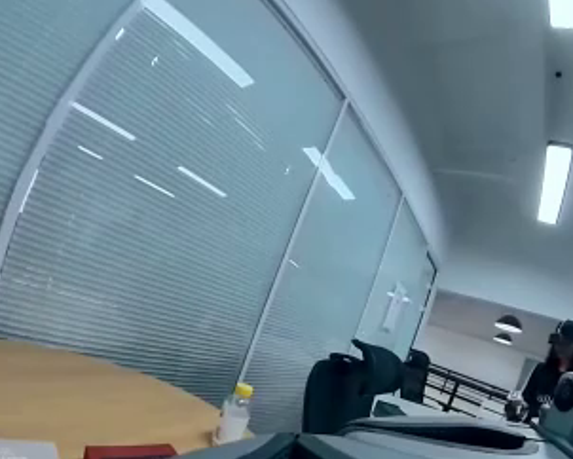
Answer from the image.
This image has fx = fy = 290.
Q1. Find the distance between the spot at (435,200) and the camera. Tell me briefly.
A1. 3.17m.

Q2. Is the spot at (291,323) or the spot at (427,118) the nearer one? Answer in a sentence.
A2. It's the spot at (291,323).

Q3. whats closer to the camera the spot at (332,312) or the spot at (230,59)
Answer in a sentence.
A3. That would be the spot at (230,59).

